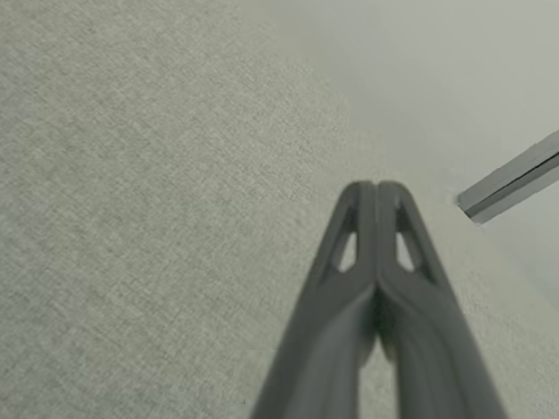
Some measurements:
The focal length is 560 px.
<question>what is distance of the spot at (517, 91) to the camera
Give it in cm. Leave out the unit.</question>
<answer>67.1</answer>
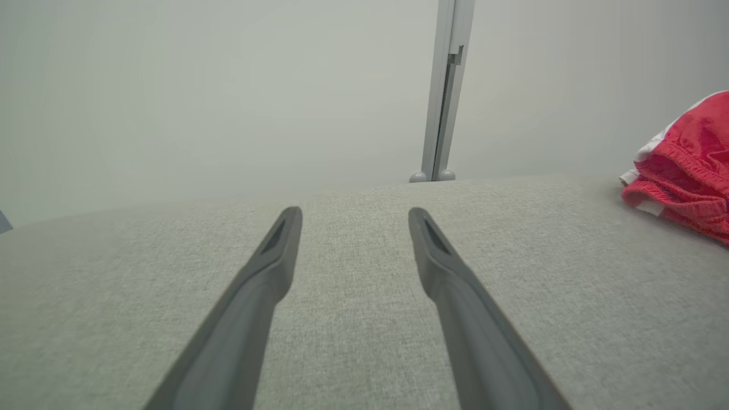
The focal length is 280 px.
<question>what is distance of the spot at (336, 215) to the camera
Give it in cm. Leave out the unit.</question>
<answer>27.8</answer>
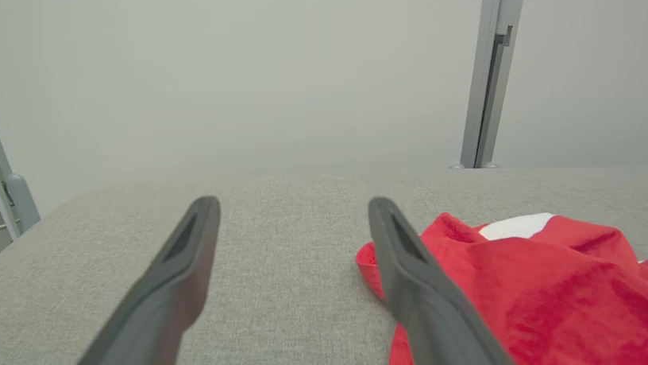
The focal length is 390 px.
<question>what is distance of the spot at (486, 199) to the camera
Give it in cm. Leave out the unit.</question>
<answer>41.5</answer>
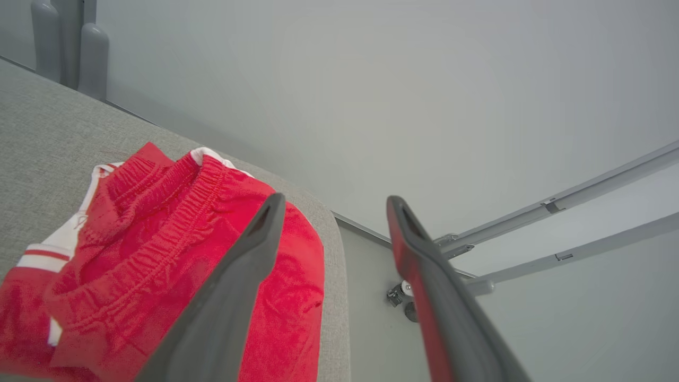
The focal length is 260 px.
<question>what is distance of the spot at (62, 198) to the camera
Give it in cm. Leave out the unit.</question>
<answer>17.4</answer>
